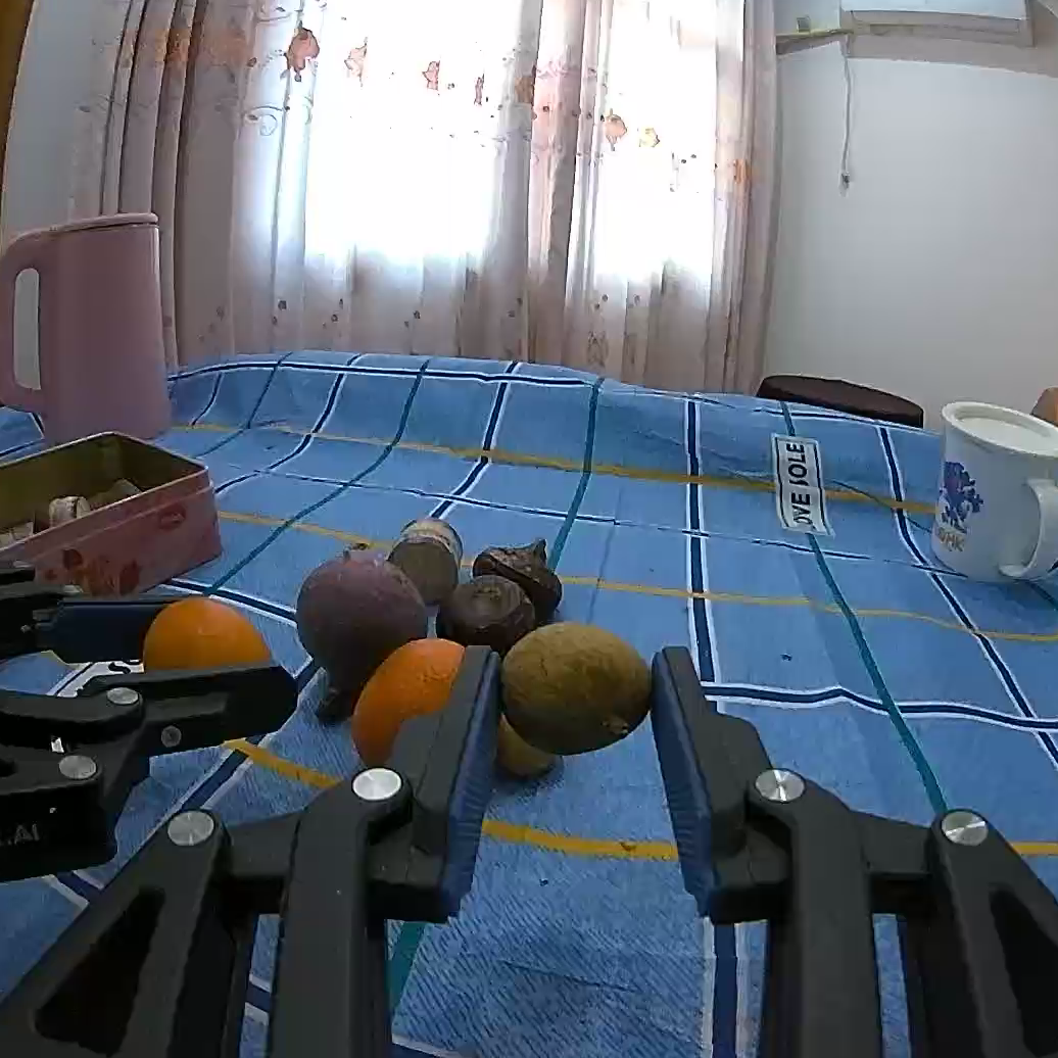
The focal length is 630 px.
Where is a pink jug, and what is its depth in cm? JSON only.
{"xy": [101, 350], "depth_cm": 43.5}
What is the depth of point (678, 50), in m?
1.712
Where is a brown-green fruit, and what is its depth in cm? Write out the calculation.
Pixel: (572, 682)
Edge pixels: (576, 623), (576, 753)
Apparent span = 753 - 623 = 130 px
Actual span ~ 2.5 cm
Distance = focal length * actual span / apparent span = 630 * 2.5 / 130 = 12.1 cm
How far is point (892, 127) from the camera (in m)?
1.954
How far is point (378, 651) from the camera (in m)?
0.204
